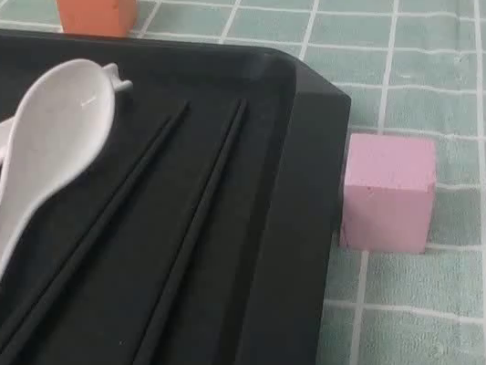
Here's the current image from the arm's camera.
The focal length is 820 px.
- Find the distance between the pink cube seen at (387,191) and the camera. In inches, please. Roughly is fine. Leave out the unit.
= 12
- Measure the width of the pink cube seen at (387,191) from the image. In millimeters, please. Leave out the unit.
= 34
